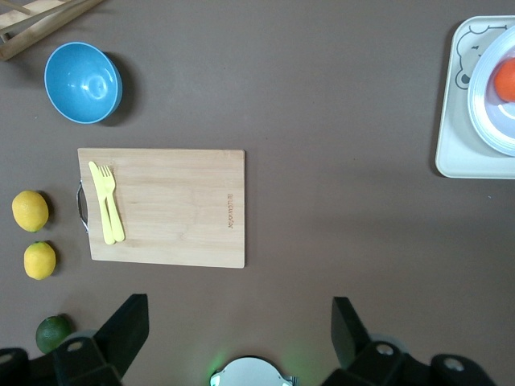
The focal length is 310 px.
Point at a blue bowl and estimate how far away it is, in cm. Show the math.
Pixel: (83, 80)
Edges: (56, 108), (107, 57)
Apparent size = sqrt((107 - 56)^2 + (108 - 57)^2) = 72 px
True size ≈ 13.1 cm
Distance = focal length * true size / apparent size = 310 * 13.1 / 72 = 56.4 cm
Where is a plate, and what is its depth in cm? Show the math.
Pixel: (492, 114)
Edges: (491, 44), (491, 146)
Apparent size = 146 - 44 = 102 px
True size ≈ 16.9 cm
Distance = focal length * true size / apparent size = 310 * 16.9 / 102 = 51.4 cm
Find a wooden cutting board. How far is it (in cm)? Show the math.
Pixel: (179, 199)
Edges: (88, 206), (244, 208)
Apparent size = sqrt((244 - 88)^2 + (208 - 206)^2) = 156 px
True size ≈ 32.1 cm
Distance = focal length * true size / apparent size = 310 * 32.1 / 156 = 63.8 cm
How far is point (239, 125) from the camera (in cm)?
58.3
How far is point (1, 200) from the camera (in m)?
0.660
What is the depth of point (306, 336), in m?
0.675
